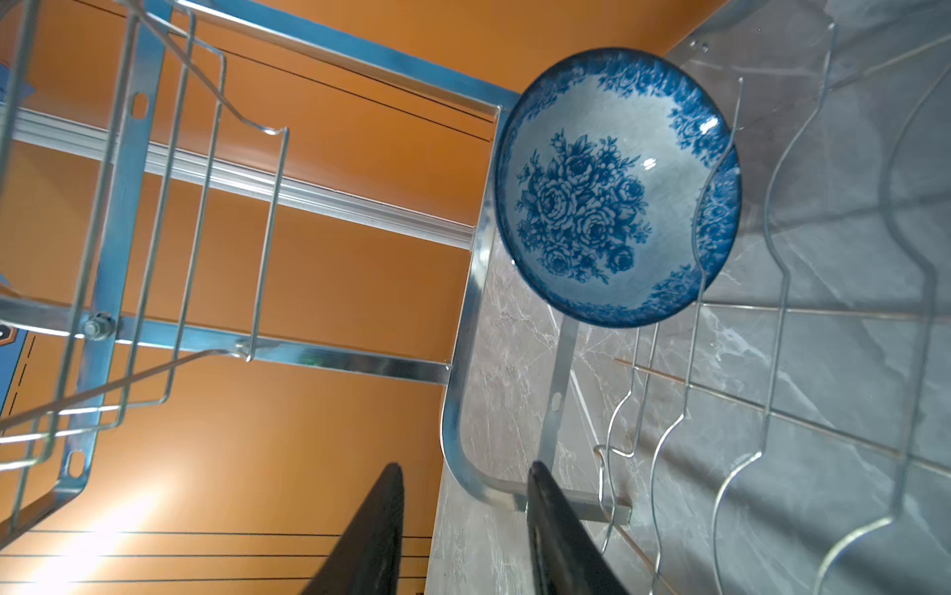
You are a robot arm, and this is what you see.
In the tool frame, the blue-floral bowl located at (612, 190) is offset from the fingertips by 3.3 inches to the right, 2.0 inches up and 5.2 inches forward.
